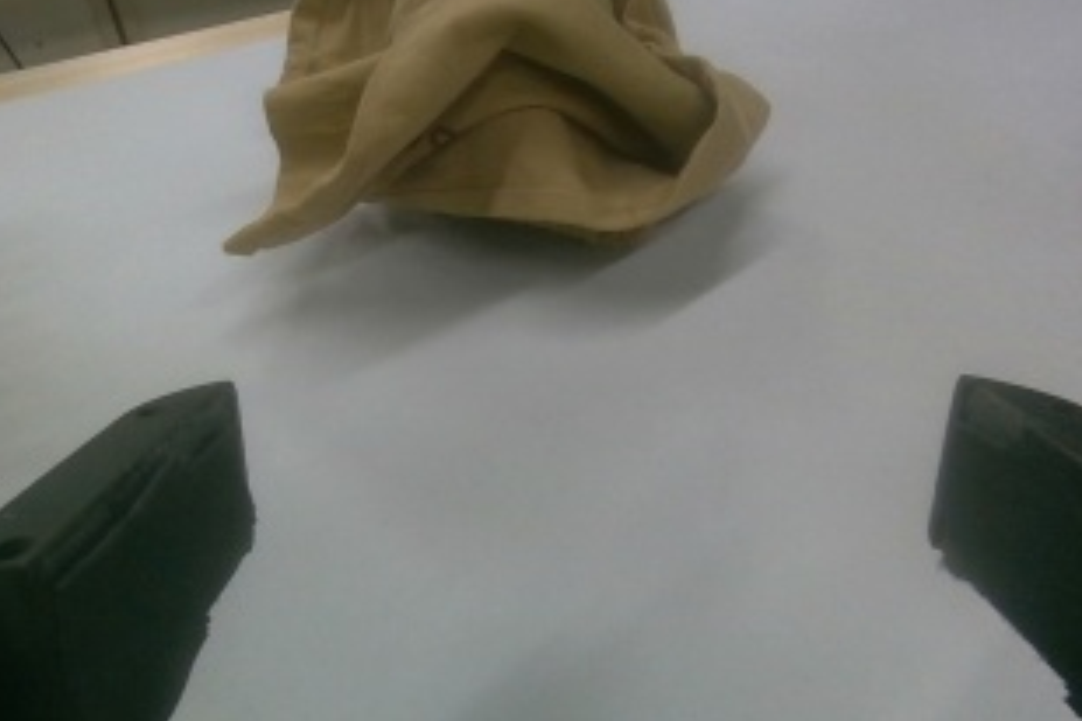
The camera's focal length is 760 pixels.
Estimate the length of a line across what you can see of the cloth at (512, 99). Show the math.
Actual size ≈ 15.9 cm
Edges: (264, 99), (765, 99)
Size in pixels = 765 − 264 = 501 px
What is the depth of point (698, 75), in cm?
22.5
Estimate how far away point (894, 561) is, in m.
0.164
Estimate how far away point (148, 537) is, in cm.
7.2
